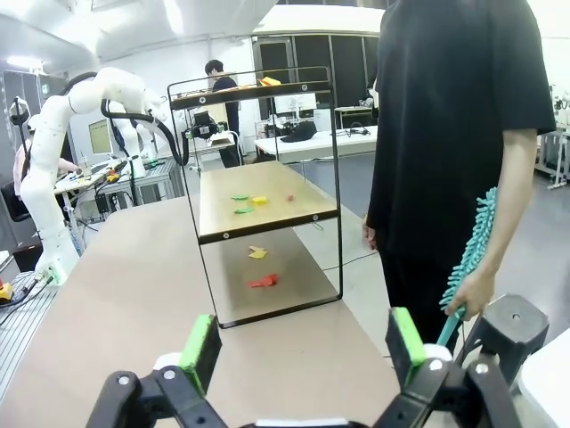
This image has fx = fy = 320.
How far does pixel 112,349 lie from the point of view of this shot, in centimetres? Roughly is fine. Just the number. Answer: 45
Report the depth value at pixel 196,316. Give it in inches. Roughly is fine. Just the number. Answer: 20
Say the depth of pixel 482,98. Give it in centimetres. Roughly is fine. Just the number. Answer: 43
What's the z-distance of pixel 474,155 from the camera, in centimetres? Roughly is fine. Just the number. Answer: 47
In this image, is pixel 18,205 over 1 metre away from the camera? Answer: Yes
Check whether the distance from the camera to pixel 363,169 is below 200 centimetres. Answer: No
